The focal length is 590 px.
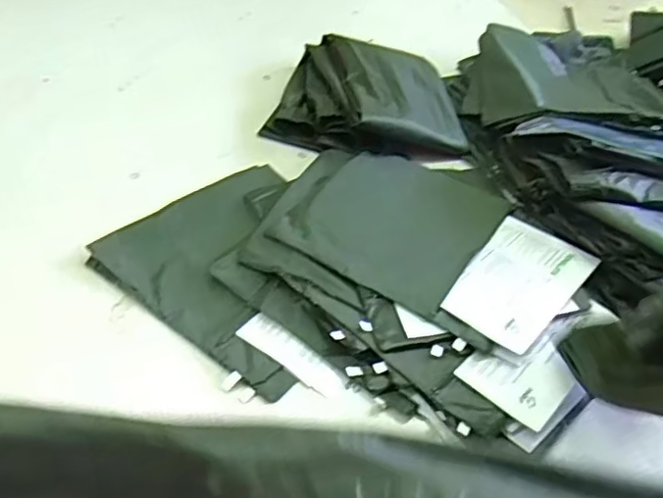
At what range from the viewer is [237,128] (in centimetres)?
93.5

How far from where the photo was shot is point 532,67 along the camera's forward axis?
1077 millimetres

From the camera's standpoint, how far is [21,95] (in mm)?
962

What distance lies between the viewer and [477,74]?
3.461ft

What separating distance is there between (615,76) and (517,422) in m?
0.767

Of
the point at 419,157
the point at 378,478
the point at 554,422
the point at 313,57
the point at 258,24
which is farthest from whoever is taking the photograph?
the point at 258,24

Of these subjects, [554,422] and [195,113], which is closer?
[554,422]

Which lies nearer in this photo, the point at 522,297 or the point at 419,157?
the point at 522,297

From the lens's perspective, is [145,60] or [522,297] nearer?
[522,297]

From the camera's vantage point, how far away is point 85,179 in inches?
32.48

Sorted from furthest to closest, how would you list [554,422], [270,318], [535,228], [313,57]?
[313,57], [535,228], [270,318], [554,422]

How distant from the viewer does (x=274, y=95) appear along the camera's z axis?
1008 millimetres

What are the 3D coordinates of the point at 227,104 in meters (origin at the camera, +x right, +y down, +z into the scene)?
(-0.173, -0.239, 0.982)

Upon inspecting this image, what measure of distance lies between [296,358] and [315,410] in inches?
2.54

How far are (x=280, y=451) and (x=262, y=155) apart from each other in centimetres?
77.2

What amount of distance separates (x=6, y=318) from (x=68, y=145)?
300mm

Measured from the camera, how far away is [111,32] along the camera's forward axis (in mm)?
1129

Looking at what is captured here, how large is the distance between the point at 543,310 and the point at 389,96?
41.4 cm

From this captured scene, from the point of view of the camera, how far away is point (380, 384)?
618 mm

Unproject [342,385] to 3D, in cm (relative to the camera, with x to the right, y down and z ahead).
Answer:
(1.2, 14.5, 62.7)

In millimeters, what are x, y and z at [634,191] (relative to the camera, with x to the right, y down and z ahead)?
(385, -73, 756)

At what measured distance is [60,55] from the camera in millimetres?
1053

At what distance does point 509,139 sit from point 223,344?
52.7 centimetres
